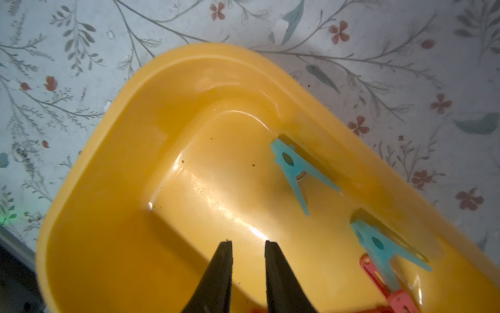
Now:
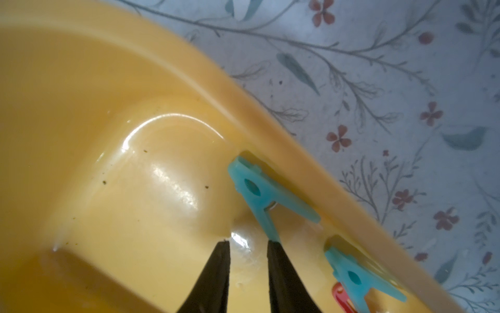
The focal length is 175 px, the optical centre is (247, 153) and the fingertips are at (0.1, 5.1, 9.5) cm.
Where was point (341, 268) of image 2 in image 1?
[367, 236]
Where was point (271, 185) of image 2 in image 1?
[303, 158]
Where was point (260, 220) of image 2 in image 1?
[294, 188]
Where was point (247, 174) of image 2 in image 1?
[284, 148]
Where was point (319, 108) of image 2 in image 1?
[340, 103]
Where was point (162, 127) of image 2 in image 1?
[223, 121]
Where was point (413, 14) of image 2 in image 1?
[415, 27]
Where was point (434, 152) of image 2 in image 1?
[448, 136]
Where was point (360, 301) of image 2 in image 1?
[386, 265]
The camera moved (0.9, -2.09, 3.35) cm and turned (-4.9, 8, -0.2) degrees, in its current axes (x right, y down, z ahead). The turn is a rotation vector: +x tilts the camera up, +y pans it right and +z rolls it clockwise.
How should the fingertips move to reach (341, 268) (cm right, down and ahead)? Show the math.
In image 1: (367, 236)
Lens distortion: small
Without the rotation = (367, 236) rotated by (4.9, -8, 0.2) degrees = (331, 213)
Shift in y = 213 - 268 = -55 px
Pixels from centre = 213 - 153 = 60 px
Depth = (focal length * move down - pixels from centre * move ahead) / shift = (175 * (-2.09) - 60 * 3.35) / (-55) = (-365.75 - 201) / (-55) = -566.75 / (-55) = 10.3 cm
Right of the camera: about 5.5 cm
Down from the camera: about 6.3 cm
Offset = (right, down, depth) - fingertips = (5.5, 6.3, 10.3) - (0.1, 5.1, 9.5) = (5.4, 1.2, 0.8) cm
Between the fingers? no
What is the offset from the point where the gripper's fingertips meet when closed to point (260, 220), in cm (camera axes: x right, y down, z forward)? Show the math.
In image 1: (294, 188)
Lens distortion: small
Without the rotation = (294, 188) rotated by (4.9, -8, 0.2) degrees = (268, 172)
Shift in y = 172 - 220 = -48 px
Pixels from centre = 172 - 153 = 19 px
Depth = (focal length * move down - pixels from centre * move ahead) / shift = (175 * (-2.09) - 19 * 3.35) / (-48) = (-365.75 - 63.65) / (-48) = -429.4 / (-48) = 8.9 cm
Right of the camera: about 0.6 cm
Down from the camera: about 3.2 cm
Offset = (right, down, depth) - fingertips = (0.6, 3.2, 8.9) - (0.1, 5.1, 9.5) = (0.5, -1.9, -0.6) cm
Between the fingers? no
